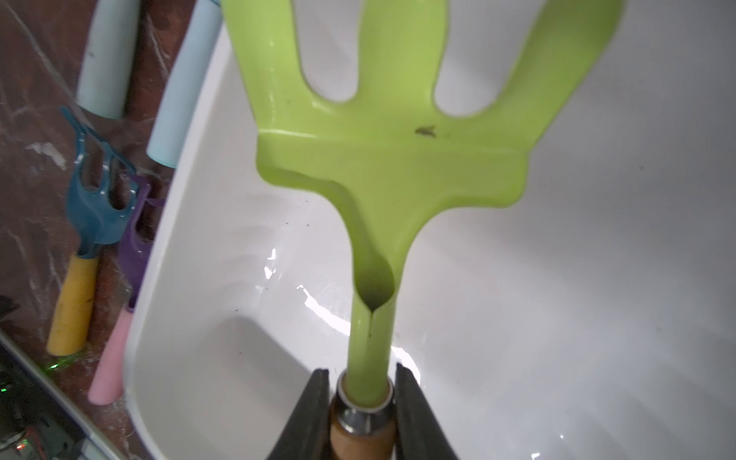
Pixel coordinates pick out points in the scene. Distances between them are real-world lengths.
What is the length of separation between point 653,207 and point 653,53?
0.064 meters

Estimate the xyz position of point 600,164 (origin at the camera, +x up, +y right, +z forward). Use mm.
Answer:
(30, 117, 124)

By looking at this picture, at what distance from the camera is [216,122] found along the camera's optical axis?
4.21 inches

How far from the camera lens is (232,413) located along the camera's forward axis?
17.7 centimetres

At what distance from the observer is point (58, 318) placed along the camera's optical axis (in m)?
0.241

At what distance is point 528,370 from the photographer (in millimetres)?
148

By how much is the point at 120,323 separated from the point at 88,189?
0.115 m

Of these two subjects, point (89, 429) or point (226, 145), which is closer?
point (226, 145)

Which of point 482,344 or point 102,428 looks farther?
point 102,428

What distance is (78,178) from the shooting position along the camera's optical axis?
22.5cm

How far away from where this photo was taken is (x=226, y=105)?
10.6 cm

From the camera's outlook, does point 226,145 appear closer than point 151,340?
Yes

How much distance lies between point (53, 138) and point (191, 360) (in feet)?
0.795

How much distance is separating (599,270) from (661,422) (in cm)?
6.7

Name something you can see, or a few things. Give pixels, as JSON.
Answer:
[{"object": "hand rake", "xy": [390, 167]}]

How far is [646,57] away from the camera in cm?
11.5

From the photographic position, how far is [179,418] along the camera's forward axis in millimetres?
158

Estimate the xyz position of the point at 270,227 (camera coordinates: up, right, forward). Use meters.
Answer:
(0.003, -0.060, 0.174)
